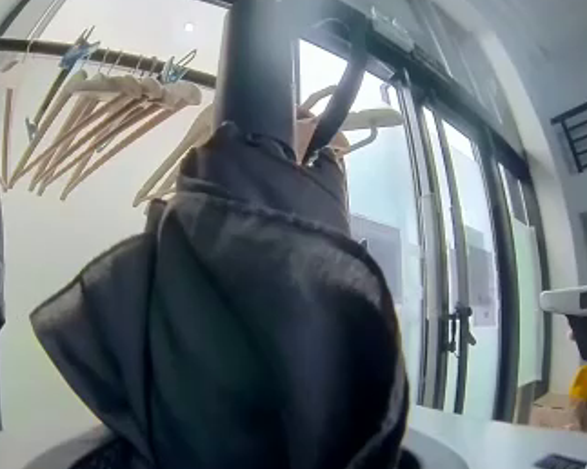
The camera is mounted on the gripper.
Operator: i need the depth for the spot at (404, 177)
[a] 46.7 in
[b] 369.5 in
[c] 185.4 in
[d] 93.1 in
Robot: [a] 46.7 in
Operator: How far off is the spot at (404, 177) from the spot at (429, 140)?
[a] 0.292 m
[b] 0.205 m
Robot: [a] 0.292 m
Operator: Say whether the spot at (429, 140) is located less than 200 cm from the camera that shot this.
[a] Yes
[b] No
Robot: [a] Yes
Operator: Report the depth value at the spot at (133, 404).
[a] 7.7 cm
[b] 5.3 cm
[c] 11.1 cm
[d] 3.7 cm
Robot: [b] 5.3 cm
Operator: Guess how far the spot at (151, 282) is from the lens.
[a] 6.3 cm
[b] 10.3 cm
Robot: [a] 6.3 cm
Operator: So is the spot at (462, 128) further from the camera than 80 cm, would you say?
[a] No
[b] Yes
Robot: [b] Yes
